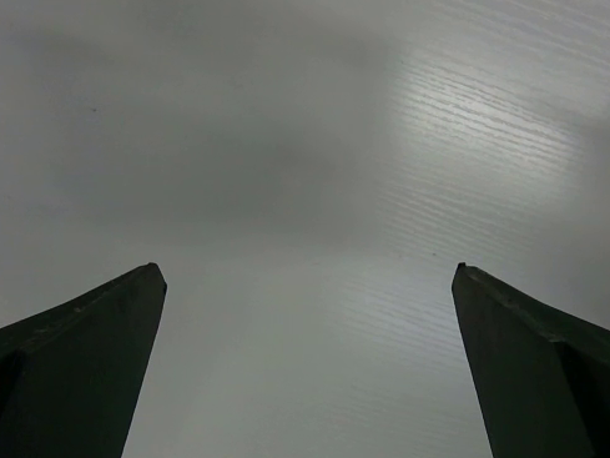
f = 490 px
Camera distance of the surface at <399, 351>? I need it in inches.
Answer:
10.3 inches
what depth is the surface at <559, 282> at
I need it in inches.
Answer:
9.5 inches
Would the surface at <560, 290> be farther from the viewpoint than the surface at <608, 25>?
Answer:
Yes
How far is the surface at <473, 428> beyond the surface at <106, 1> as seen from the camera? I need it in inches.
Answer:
2.9 inches
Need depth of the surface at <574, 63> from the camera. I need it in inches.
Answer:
8.0 inches
